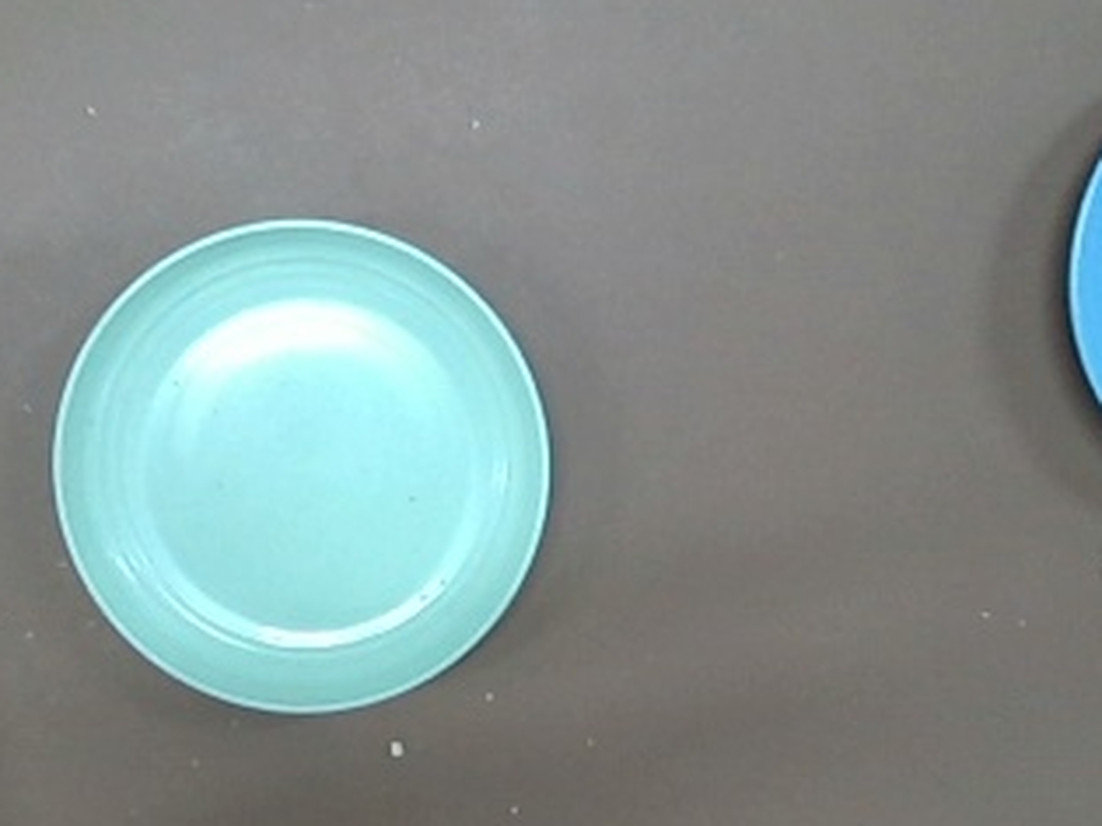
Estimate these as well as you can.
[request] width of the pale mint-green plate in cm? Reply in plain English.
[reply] 20.0 centimetres, roughly.
